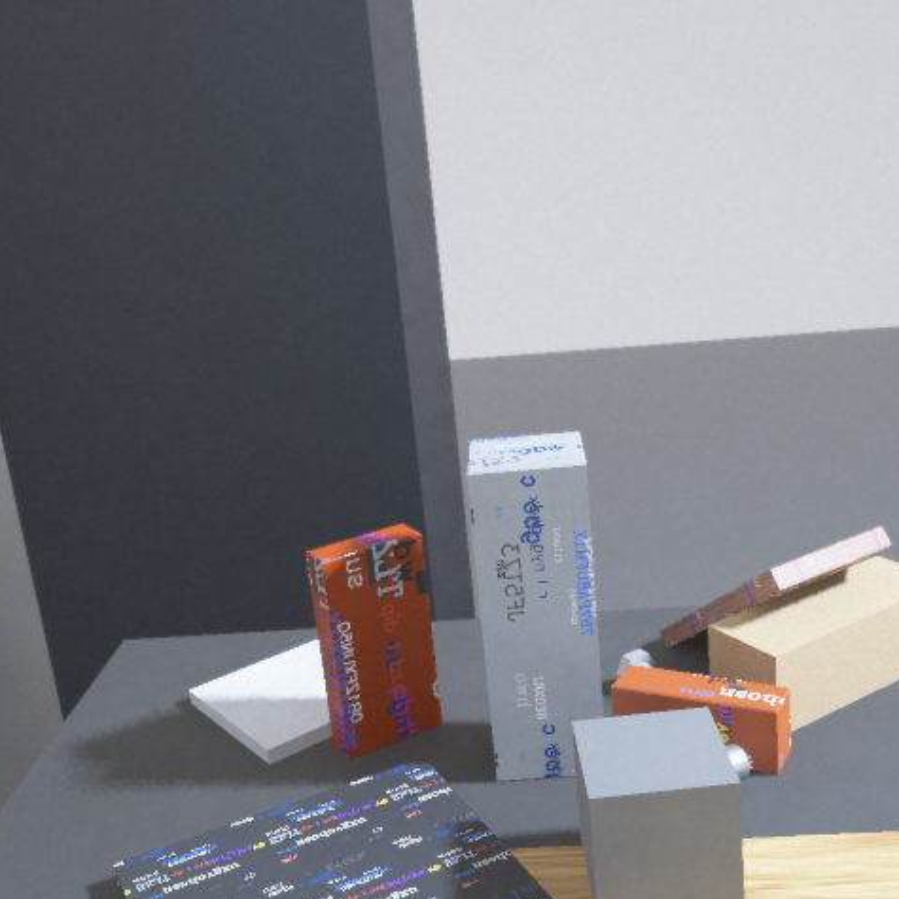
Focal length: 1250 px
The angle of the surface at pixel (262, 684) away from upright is 90°.
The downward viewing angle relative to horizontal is 17°.
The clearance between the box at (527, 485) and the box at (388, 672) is 0.029 m.
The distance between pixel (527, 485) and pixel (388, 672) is 0.134 m.
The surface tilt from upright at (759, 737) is 0°.
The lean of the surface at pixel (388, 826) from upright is 90°.
